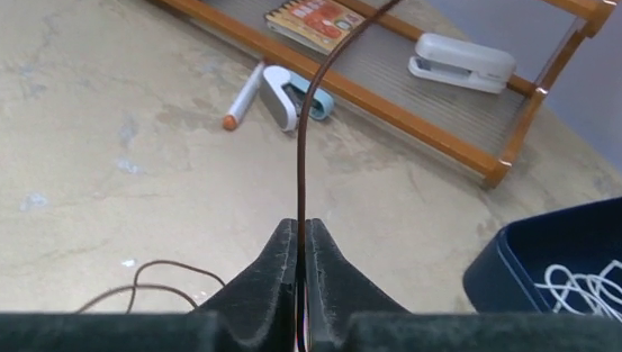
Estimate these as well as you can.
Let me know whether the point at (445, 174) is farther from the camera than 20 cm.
yes
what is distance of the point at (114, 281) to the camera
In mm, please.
Around 311 mm.
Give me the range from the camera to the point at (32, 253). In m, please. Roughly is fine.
The point at (32, 253) sits about 0.31 m away.
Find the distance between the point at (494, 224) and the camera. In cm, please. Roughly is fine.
Estimated at 42 cm.
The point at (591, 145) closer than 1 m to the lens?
yes
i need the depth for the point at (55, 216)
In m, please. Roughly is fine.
0.33 m or so.
